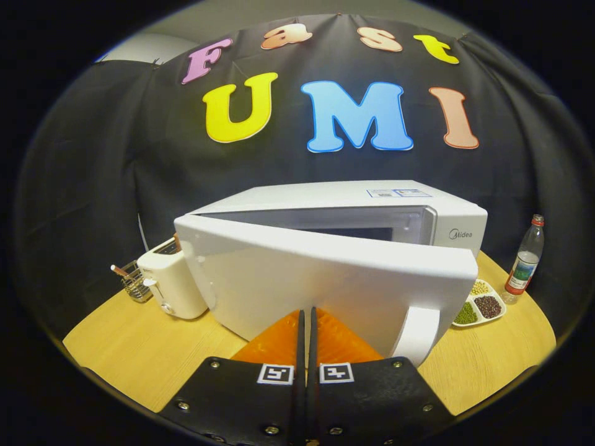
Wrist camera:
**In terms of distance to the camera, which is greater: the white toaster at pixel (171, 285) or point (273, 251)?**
The white toaster at pixel (171, 285).

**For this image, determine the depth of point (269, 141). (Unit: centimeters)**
62.9 cm.

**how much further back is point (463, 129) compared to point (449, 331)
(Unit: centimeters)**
23.6 cm.

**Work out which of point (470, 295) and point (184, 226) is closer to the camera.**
Point (184, 226).

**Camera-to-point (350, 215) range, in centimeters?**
20.5 cm.

